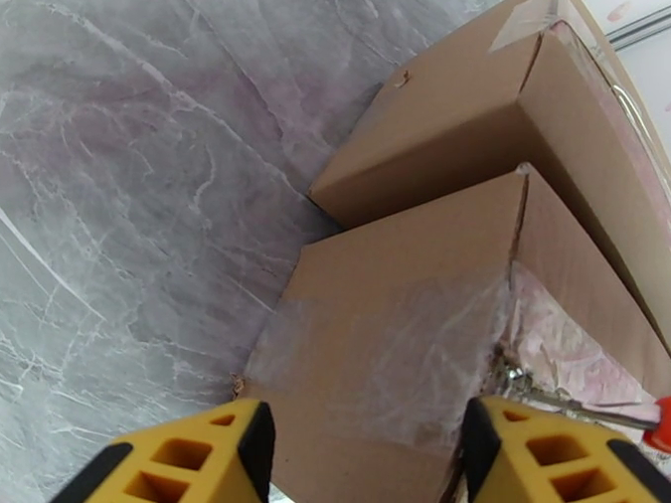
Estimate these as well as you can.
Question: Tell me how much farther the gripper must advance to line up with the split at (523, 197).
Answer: 5.7 cm.

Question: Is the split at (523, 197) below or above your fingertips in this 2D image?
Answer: The split at (523, 197) appears above the fingertips in the 2D image.

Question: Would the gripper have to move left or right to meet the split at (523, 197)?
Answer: Looks like right.

